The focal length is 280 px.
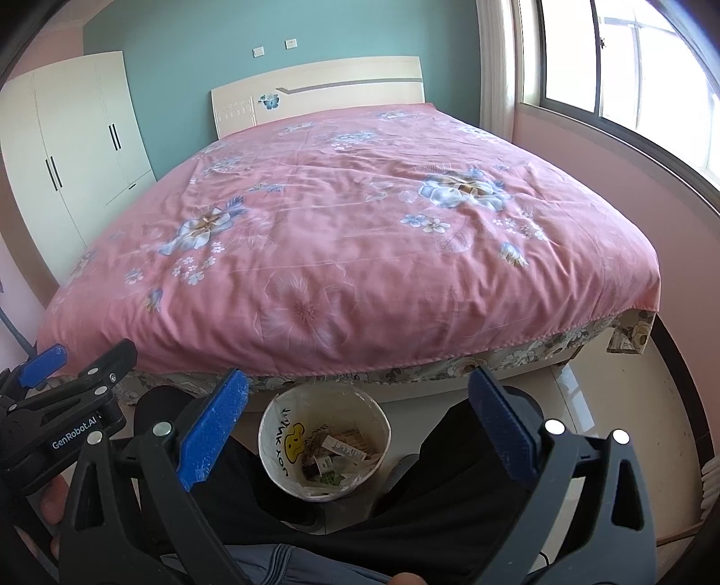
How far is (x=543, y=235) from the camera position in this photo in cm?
41.8

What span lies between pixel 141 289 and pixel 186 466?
1.717 ft

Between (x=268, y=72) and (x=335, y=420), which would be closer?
(x=335, y=420)

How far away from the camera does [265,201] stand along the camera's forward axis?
0.606 meters

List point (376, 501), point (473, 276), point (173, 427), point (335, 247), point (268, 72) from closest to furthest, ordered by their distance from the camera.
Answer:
1. point (173, 427)
2. point (473, 276)
3. point (335, 247)
4. point (376, 501)
5. point (268, 72)

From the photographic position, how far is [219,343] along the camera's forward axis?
0.384 m

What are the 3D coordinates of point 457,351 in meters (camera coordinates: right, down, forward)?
(0.164, 0.091, 0.421)

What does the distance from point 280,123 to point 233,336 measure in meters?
2.012

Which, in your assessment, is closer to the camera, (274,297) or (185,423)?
(185,423)

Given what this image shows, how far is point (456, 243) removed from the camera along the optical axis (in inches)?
16.07

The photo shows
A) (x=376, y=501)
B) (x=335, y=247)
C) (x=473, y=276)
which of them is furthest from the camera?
(x=376, y=501)

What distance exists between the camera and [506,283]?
0.374 m

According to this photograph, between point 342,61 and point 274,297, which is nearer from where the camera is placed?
point 274,297

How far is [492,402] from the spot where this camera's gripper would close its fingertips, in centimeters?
6.4

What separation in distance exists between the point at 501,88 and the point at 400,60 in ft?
2.769

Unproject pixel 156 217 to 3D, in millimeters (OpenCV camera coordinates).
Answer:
(-651, -254, 699)

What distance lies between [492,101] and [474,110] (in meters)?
0.368

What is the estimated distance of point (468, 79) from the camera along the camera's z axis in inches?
67.97

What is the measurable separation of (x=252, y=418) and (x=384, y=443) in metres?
0.485

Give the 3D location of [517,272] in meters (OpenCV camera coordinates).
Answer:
(0.249, -0.035, 0.375)

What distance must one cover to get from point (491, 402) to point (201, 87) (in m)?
2.802

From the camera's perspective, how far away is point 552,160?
4.289 feet

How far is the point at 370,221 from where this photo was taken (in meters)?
0.478

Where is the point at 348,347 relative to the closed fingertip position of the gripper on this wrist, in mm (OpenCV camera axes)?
(-13, 40, 275)

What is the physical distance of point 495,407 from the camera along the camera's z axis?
8.4 cm

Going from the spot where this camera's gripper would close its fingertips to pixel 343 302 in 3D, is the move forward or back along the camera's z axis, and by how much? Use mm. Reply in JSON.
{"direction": "forward", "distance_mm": 254}

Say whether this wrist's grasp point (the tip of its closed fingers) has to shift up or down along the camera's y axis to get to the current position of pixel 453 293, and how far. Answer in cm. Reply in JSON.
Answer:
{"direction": "up", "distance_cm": 3.9}
